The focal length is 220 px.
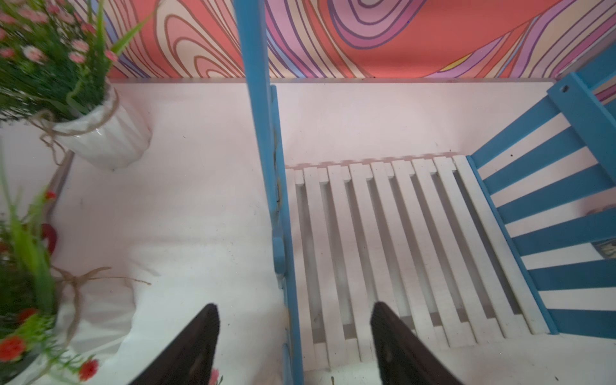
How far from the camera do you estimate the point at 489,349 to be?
0.24 meters

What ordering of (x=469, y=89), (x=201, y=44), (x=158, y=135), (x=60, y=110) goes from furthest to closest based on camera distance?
(x=469, y=89)
(x=201, y=44)
(x=158, y=135)
(x=60, y=110)

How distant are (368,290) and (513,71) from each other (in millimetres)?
523

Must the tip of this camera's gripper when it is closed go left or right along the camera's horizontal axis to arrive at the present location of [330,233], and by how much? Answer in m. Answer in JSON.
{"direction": "right", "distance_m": 0.041}

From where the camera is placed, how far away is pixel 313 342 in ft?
0.75

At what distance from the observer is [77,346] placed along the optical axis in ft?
0.58

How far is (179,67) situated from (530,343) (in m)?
0.63

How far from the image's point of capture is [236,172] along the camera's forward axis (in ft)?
1.03

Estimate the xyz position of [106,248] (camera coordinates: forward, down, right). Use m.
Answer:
(0.264, 0.064, -0.234)

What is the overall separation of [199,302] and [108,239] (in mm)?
141

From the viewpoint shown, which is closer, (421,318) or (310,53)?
(421,318)

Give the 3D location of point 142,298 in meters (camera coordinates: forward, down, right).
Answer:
(0.244, 0.112, -0.175)

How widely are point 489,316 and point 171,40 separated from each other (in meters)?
0.58

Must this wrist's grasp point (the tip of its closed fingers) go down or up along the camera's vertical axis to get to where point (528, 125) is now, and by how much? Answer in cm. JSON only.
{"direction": "up", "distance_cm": 11.3}

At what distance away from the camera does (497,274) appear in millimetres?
267

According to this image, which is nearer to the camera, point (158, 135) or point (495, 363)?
point (495, 363)

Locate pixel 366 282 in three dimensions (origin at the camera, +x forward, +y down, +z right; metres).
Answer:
(0.252, 0.099, 0.081)

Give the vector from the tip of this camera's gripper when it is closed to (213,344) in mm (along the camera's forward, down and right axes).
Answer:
(-4, 9, -36)

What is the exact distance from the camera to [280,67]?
16.08 inches

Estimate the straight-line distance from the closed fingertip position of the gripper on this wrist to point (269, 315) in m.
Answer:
0.17

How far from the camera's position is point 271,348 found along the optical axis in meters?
0.23

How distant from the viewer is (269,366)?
22.3cm

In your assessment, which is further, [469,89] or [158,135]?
[469,89]

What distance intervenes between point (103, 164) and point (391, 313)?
0.38 metres

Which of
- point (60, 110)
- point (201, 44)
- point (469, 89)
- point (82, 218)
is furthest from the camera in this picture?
point (469, 89)

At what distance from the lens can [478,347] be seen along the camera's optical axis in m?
0.24

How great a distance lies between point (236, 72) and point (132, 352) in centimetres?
41.6
